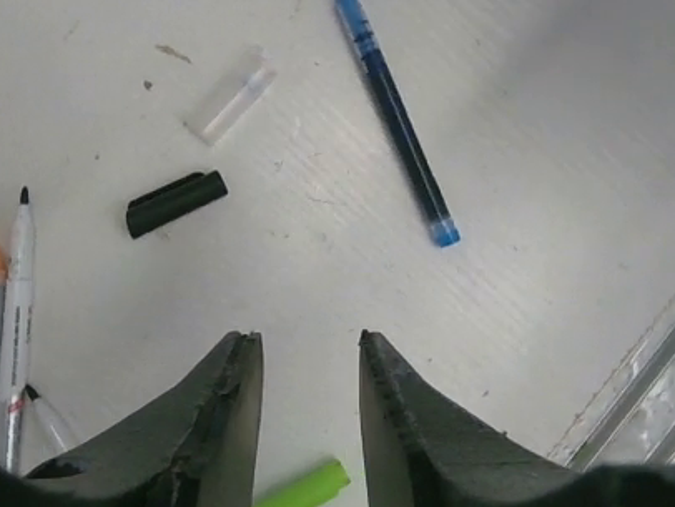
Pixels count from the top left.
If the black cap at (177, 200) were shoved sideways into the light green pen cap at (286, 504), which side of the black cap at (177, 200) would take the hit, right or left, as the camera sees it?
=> right
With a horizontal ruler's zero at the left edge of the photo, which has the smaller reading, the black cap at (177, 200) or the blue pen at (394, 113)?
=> the black cap
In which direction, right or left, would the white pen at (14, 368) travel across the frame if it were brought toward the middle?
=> right
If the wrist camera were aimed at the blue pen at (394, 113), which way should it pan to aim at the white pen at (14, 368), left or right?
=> left
